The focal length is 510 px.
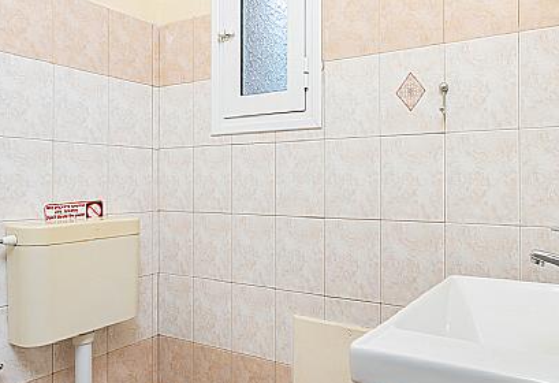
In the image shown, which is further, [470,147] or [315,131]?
[315,131]

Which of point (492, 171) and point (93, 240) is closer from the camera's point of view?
point (492, 171)

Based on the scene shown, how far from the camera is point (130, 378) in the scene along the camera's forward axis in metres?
2.04

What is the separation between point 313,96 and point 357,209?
0.41 m

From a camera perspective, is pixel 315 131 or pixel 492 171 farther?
pixel 315 131

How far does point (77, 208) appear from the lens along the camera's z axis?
184 cm

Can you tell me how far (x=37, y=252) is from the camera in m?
1.58

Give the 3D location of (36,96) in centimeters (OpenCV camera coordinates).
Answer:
(-77, -31, 173)

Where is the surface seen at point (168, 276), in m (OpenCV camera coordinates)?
(-0.44, 0.35, 2.13)

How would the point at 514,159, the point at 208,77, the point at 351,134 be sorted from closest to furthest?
the point at 514,159
the point at 351,134
the point at 208,77

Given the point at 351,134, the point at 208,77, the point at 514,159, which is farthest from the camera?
the point at 208,77

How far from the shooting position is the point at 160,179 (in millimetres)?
2146

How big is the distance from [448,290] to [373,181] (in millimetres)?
471

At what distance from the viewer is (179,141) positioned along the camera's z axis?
208 centimetres

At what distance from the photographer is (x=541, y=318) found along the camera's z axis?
3.68 ft

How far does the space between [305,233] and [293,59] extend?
0.60 metres

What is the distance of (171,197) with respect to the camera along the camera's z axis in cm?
211

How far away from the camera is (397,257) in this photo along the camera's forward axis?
1527mm

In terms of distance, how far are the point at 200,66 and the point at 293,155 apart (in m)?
0.57

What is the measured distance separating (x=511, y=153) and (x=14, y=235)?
4.76 ft

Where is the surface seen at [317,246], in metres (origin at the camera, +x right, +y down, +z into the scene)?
(0.13, 0.18, 1.69)

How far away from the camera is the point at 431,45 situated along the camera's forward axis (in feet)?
4.80

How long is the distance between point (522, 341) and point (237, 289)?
1.07 meters
